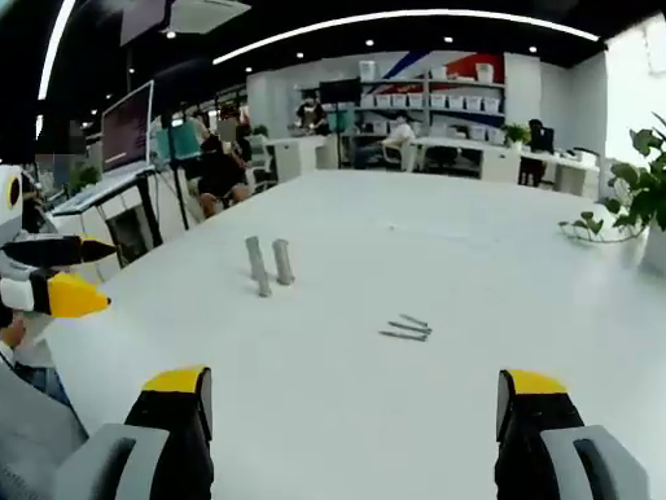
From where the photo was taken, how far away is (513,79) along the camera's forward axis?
3.506 meters

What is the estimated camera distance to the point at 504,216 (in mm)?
607

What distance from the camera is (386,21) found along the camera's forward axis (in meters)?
3.352

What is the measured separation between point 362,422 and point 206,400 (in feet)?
0.456

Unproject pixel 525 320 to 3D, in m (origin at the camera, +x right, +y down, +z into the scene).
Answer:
(0.242, 0.090, 0.276)

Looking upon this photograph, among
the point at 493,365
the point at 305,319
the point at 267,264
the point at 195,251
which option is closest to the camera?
the point at 493,365

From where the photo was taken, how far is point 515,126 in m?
2.526

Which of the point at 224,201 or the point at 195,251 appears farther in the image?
the point at 224,201

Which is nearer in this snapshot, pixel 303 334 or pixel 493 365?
pixel 493 365

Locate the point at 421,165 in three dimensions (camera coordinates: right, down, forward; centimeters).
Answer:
(118.7, -114.3, 342.7)

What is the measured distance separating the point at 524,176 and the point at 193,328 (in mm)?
3881

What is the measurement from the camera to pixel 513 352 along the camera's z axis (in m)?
0.237

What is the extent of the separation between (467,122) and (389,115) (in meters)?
1.472

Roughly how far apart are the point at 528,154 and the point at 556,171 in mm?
934

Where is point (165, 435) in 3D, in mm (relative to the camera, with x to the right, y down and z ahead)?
(-69, 75, 76)

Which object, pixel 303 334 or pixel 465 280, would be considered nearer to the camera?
pixel 303 334

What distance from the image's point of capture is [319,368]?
267 mm

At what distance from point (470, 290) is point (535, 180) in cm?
376.0

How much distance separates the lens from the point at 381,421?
200 mm

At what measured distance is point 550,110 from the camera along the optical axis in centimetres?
341.6

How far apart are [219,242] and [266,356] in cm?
43.0

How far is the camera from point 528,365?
0.706 feet

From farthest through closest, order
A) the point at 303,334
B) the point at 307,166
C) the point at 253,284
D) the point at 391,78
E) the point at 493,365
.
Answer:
the point at 391,78 > the point at 307,166 > the point at 253,284 > the point at 303,334 > the point at 493,365
